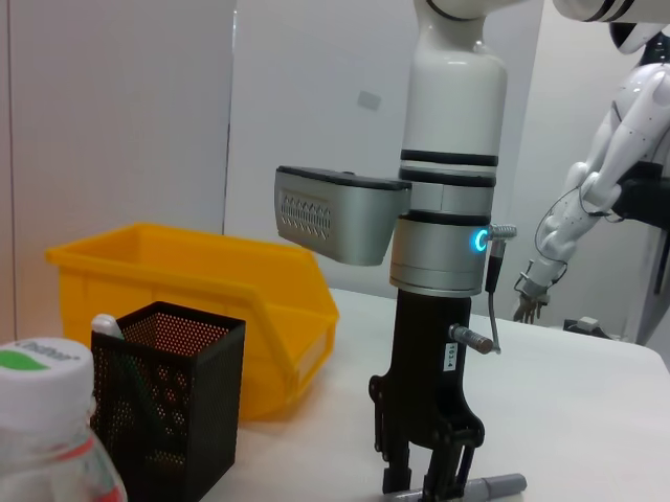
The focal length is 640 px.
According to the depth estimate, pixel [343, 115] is 868 millimeters from the camera.
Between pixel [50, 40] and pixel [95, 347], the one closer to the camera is pixel [95, 347].
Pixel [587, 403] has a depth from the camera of 611 millimeters.
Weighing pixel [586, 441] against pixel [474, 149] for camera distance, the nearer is pixel [474, 149].
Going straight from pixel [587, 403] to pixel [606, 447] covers 81 millimeters.
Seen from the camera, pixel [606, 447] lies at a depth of 534 millimeters.
